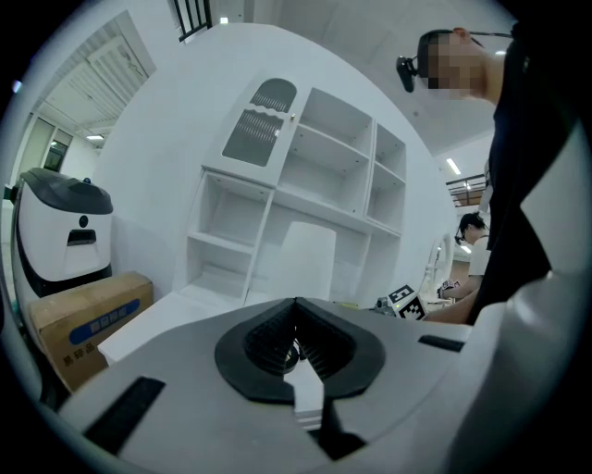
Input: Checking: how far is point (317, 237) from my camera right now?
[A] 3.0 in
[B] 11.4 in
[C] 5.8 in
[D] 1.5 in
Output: B
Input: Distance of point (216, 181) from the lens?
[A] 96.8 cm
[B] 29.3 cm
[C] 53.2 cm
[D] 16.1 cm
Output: C
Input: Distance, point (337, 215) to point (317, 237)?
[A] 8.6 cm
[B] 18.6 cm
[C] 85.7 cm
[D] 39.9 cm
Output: D
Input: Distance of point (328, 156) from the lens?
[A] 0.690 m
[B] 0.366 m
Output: A
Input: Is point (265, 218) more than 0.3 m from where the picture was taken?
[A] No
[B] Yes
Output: B
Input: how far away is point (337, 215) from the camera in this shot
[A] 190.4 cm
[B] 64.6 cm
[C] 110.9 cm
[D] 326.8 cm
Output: B
